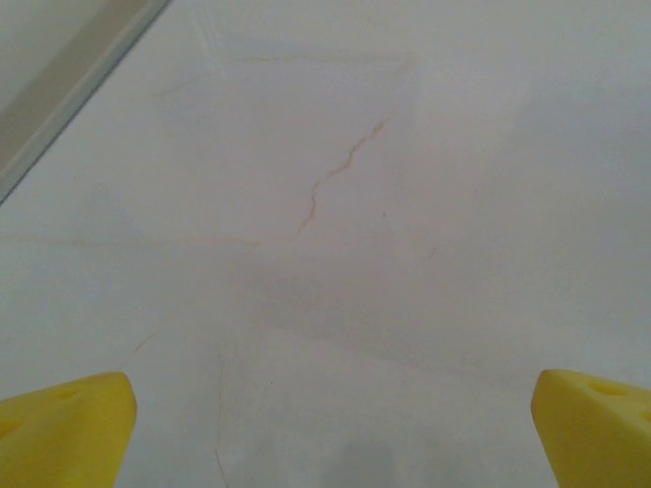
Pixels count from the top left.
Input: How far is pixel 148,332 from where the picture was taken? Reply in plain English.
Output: In this image, the depth of pixel 148,332 is roughly 0.191 m.
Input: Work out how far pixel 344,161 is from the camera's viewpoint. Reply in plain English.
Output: The estimated depth of pixel 344,161 from the camera is 0.237 m.
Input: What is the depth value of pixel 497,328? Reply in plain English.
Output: As far as I can tell, pixel 497,328 is 0.181 m from the camera.
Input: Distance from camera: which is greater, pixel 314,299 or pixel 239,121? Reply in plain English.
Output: Of pixel 314,299 and pixel 239,121, the camera is farther from pixel 239,121.
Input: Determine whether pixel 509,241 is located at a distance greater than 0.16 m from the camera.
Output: Yep
